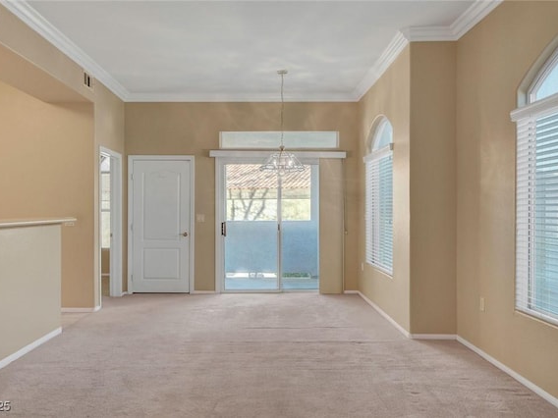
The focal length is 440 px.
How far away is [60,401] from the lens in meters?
2.82

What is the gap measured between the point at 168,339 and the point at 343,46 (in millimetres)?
3462

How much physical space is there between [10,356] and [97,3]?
9.77 ft

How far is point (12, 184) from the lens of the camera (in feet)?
17.0

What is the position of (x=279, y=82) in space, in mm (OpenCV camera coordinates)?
(6, -1692, 5877)

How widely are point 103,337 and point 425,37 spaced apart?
424 cm

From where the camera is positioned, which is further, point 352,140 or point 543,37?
point 352,140

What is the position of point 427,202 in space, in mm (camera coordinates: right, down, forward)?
(1420, -61, 4221)

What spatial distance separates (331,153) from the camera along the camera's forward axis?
6550 mm

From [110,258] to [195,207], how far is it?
4.68 ft

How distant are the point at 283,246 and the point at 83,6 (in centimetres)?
414

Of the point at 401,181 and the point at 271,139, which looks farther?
the point at 271,139

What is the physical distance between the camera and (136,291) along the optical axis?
6.51 metres

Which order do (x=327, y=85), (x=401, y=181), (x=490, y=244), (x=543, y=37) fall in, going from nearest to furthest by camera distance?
1. (x=543, y=37)
2. (x=490, y=244)
3. (x=401, y=181)
4. (x=327, y=85)

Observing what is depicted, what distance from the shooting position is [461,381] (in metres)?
3.20

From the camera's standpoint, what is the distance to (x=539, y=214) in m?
3.06

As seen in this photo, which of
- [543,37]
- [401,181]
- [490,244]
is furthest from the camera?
[401,181]

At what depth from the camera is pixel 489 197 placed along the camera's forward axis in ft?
11.9

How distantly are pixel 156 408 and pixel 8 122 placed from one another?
4.15m

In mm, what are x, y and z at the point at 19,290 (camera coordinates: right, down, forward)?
(-2184, 689, 3637)

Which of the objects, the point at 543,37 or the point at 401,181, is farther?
the point at 401,181

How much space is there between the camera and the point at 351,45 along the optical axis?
4.61 m

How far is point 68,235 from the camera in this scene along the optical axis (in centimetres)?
525
